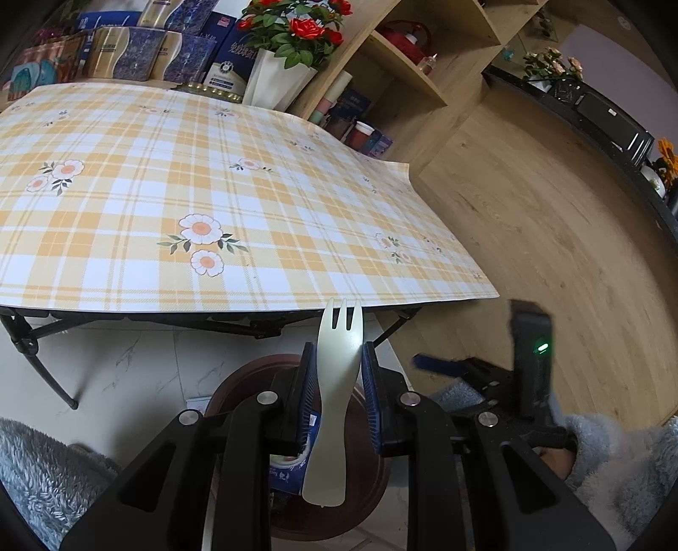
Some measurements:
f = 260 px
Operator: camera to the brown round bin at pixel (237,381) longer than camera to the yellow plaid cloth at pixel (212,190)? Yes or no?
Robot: Yes.
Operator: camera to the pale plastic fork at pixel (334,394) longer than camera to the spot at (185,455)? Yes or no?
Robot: Yes.
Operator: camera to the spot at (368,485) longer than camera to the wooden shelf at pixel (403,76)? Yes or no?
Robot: No.
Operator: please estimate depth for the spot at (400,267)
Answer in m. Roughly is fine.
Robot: Looks like 0.36 m.
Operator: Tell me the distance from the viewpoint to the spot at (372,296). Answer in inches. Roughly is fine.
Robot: Roughly 11 in from the viewpoint.
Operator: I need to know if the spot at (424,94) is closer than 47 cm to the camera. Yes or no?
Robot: No.
